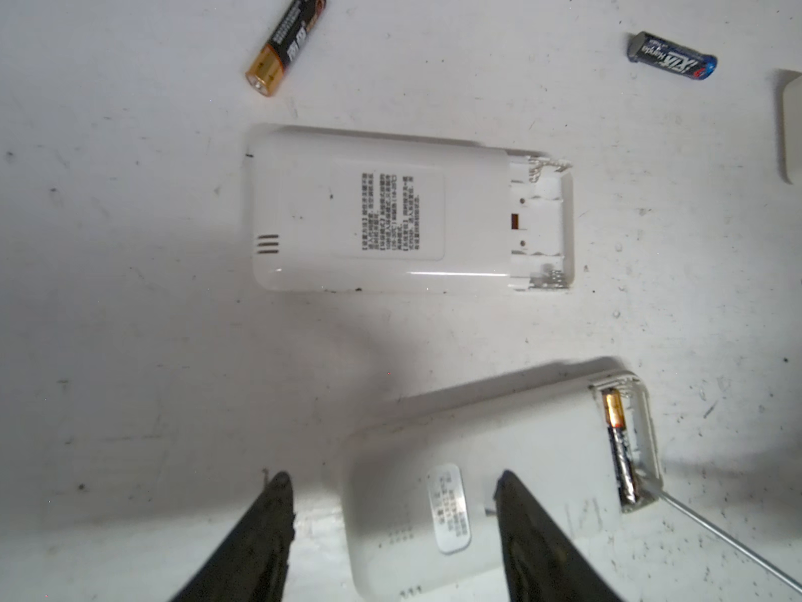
Operator: From the camera's viewpoint, should the blue loose battery at 673,54 be moved right or left to close the sideways gap to the black-and-gold loose battery at 285,47?
Robot: left
Operator: If a vertical crop line were drawn between the black-and-gold loose battery at 285,47 and the blue loose battery at 673,54, which side, left or right, should you keep to retain the black-and-gold loose battery at 285,47?
Robot: left
